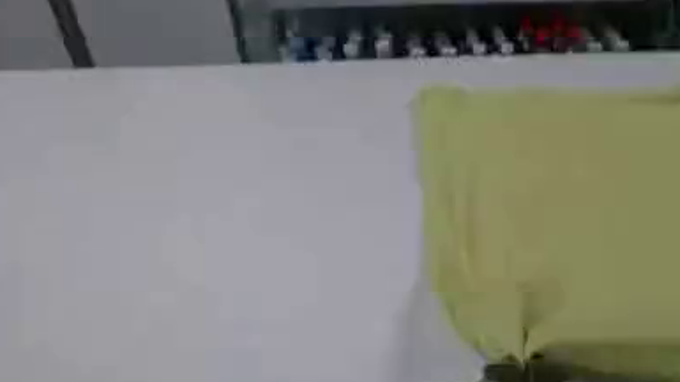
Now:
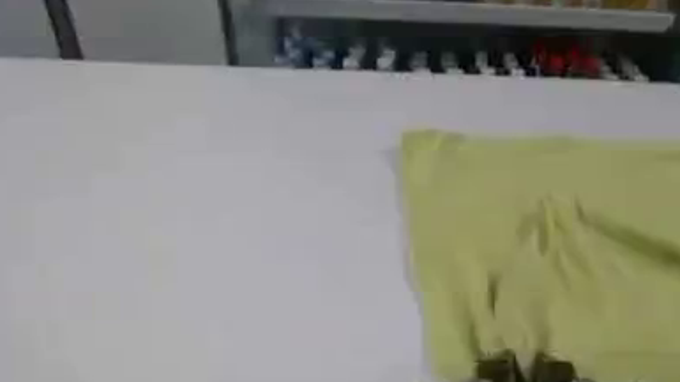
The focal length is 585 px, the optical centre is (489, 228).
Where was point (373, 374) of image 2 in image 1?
[427, 275]
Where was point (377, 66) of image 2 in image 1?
[375, 49]
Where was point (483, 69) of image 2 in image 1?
[474, 46]
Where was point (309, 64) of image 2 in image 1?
[311, 53]
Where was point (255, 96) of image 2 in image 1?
[293, 87]
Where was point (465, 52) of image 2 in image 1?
[456, 30]
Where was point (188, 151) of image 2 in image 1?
[253, 135]
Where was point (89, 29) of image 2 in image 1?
[95, 30]
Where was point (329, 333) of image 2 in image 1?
[392, 253]
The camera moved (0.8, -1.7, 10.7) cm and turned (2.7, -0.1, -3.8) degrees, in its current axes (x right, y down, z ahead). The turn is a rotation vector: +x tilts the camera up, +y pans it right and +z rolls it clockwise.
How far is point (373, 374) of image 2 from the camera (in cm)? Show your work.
In image 1: (427, 275)
Lens distortion: small
Without the rotation = (427, 275) rotated by (-2.7, 0.1, 3.8) degrees = (424, 299)
Shift in y = 299 - 374 = -75 px
Pixels from centre = 299 - 228 = 71 px
Depth = (focal length · move down - pixels from centre · move ahead) / shift = (585 · (-1.7) - 71 · 10.7) / (-75) = (-994.5 - 759.7) / (-75) = -1754.2 / (-75) = 23.4 cm
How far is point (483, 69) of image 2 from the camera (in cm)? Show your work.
In image 1: (474, 46)
Lens distortion: small
Without the rotation = (474, 46) rotated by (-2.7, 0.1, 3.8) degrees = (486, 75)
Shift in y = 75 - 69 = 6 px, too small to triangulate
Estimated depth ≈ 130.4 cm
